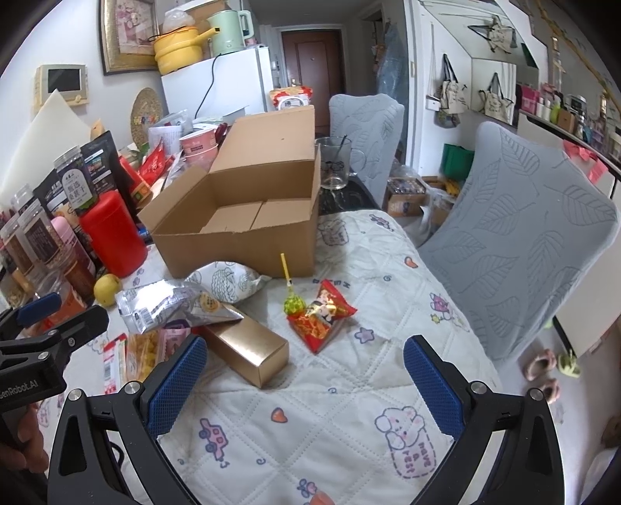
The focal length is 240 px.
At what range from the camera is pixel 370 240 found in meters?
0.365

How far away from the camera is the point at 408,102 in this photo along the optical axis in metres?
1.458

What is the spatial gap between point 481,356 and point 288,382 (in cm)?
23.8

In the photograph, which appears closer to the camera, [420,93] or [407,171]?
[420,93]

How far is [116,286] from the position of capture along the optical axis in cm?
31.5

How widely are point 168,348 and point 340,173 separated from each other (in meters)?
0.467

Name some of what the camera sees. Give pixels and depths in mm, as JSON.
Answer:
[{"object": "table", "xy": [349, 408], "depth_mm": 192}]

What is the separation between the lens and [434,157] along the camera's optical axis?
5.734ft

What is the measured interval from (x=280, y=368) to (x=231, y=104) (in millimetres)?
1078

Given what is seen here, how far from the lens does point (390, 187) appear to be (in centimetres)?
158.9

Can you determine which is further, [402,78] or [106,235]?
[402,78]

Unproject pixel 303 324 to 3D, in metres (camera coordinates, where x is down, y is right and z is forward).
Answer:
(0.063, -0.002, 0.249)

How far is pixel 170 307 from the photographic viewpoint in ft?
0.580

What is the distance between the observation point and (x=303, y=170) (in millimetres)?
452

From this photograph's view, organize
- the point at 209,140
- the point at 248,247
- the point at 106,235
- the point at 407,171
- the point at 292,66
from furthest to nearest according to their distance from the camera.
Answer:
1. the point at 292,66
2. the point at 407,171
3. the point at 209,140
4. the point at 106,235
5. the point at 248,247

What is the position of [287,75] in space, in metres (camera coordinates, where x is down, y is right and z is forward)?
(-2.892, -0.276, 2.792)

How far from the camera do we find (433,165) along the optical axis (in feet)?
5.912

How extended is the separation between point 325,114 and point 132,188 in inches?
144.48
